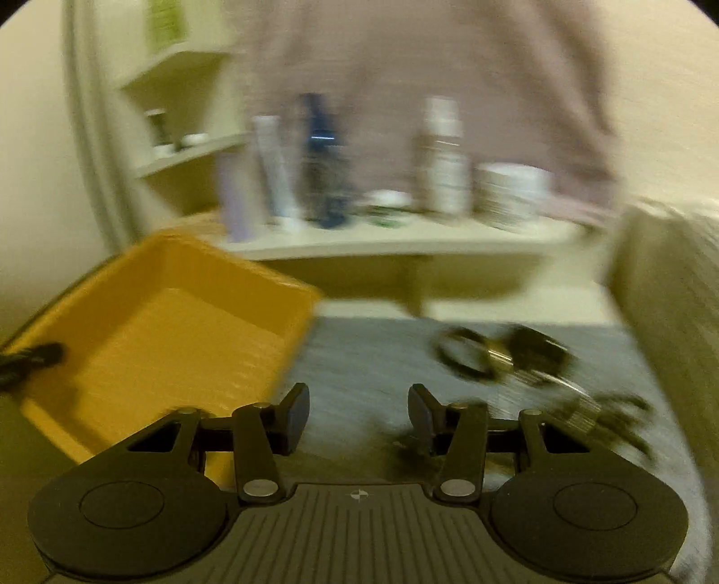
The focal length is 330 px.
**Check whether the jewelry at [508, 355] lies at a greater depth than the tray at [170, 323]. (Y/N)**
N

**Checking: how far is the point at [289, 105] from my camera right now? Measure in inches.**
13

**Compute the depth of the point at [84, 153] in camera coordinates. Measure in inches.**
15

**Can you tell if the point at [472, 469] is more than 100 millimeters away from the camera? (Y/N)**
N

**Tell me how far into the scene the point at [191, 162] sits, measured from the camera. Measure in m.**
0.42

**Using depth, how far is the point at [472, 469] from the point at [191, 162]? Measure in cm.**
51

